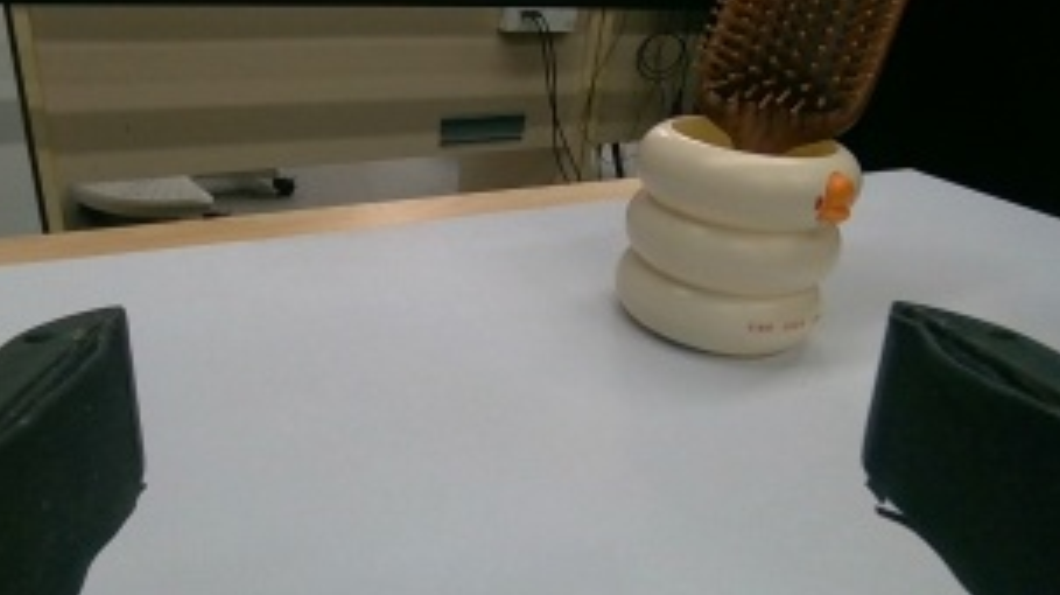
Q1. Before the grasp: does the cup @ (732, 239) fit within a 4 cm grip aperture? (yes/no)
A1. No.

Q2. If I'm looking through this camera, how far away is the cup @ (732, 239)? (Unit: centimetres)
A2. It's about 34.4 cm away.

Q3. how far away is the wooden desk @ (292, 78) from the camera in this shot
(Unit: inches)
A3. Somewhere near 58.2 in.

